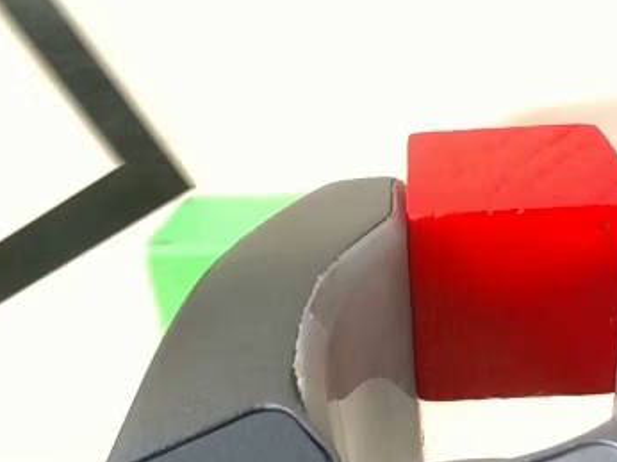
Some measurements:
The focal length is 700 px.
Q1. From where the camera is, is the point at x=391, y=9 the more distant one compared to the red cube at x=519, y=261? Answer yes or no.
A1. yes

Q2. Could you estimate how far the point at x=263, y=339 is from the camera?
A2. ~8.5 centimeters

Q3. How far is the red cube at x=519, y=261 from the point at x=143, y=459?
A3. ~6.1 centimeters

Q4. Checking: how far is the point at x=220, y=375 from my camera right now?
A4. ~8.1 centimeters

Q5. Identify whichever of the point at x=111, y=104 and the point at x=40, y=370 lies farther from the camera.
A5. the point at x=40, y=370

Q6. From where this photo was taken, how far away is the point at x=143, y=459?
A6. ~7.3 centimeters

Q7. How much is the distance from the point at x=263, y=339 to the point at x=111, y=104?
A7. ~15.8 centimeters

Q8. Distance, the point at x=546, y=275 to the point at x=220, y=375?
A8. ~5.4 centimeters

